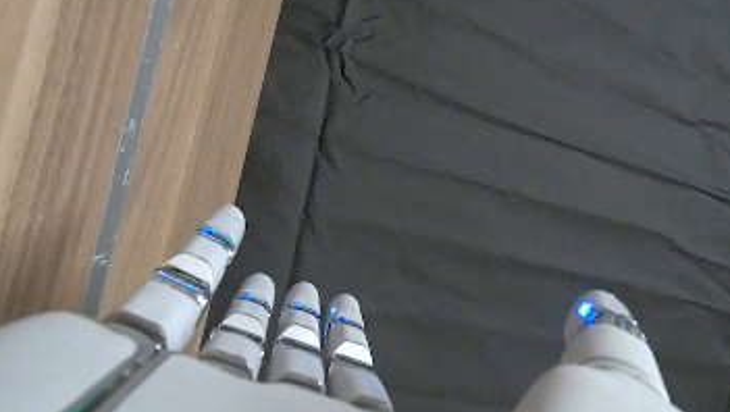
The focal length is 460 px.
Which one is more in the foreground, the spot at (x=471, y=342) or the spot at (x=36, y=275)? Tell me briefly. It's the spot at (x=36, y=275).
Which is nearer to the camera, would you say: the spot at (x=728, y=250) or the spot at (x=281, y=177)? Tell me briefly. The spot at (x=281, y=177) is closer.
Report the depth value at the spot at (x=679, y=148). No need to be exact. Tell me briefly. Looks like 72 cm.
